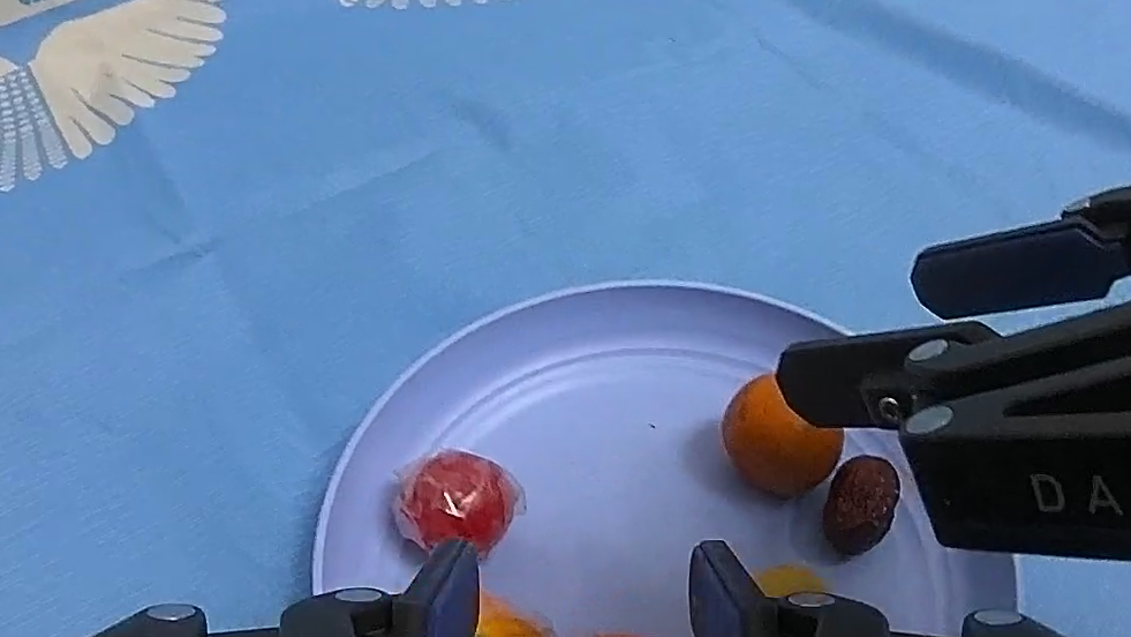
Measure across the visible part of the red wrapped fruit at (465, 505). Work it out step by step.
Real span ≈ 3.5 cm
Edge pixels: (395, 491), (516, 515)
Span in pixels = √((516 - 395)² + (515 - 491)²) = 123 px
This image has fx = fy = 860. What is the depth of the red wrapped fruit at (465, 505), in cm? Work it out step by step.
Depth = focal length · real span / span in pixels = 860 · 3.5 / 123 = 24.5 cm
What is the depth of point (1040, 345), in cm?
11.6
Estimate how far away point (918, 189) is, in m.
0.386
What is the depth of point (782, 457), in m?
0.252
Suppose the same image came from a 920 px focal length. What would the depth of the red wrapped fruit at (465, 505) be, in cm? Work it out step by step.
Depth = focal length · real span / span in pixels = 920 · 3.5 / 123 = 26.2 cm
